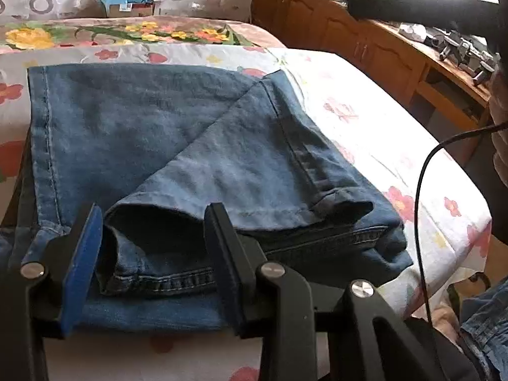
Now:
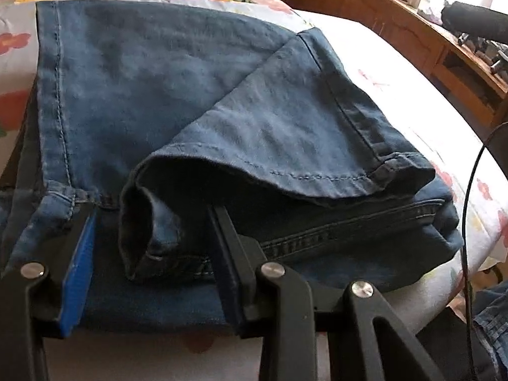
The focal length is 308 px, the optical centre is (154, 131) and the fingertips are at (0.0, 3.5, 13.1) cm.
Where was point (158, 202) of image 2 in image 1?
[122, 237]
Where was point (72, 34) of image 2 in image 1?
[58, 97]
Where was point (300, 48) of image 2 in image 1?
[260, 95]
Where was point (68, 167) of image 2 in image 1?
[58, 210]
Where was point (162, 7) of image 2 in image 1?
[135, 69]
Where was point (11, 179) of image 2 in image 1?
[13, 219]
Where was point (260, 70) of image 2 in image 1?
[220, 120]
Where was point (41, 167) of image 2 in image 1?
[36, 210]
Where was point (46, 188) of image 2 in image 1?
[40, 226]
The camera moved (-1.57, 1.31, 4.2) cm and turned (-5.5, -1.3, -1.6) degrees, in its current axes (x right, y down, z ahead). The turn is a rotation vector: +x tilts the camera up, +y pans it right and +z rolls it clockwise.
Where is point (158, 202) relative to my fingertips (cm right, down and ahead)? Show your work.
Match in image 1: (122, 237)
Lens distortion: small
With the camera's turn undone = (122, 237) rotated by (5.5, 1.3, 1.6) degrees = (127, 204)
Parallax in x = 127 - 158 = -31 px
Pixels from centre = 127 - 154 = -27 px
Depth = (focal length * move right - pixels from centre * move ahead) / parallax = (308 * (-1.57) - (-27) * 4.2) / (-31) = (-483.56 - (-113.4)) / (-31) = -370.16 / (-31) = 11.9 cm
Right of the camera = (x - centre x) * depth / focal length = (158 - 154) * 11.9 / 308 = 0.2 cm
Down from the camera = (y - centre y) * depth / focal length = (202 - 131) * 11.9 / 308 = 2.7 cm
Offset = (right, down, depth) - fingertips = (0.2, 2.7, 11.9) - (0.0, 3.5, 13.1) = (0.2, -0.8, -1.2) cm
Between the fingers? yes
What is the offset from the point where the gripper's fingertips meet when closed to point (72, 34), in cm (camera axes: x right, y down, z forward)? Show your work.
Match in image 1: (58, 97)
Lens distortion: too large to triangulate
Estimated depth ≈ 19.4 cm
Right of the camera ≈ -5.5 cm
Down from the camera ≈ -6.5 cm
Offset = (right, down, depth) - fingertips = (-5.5, -6.5, 19.4) - (0.0, 3.5, 13.1) = (-5.5, -10.0, 6.3) cm
Between the fingers? no
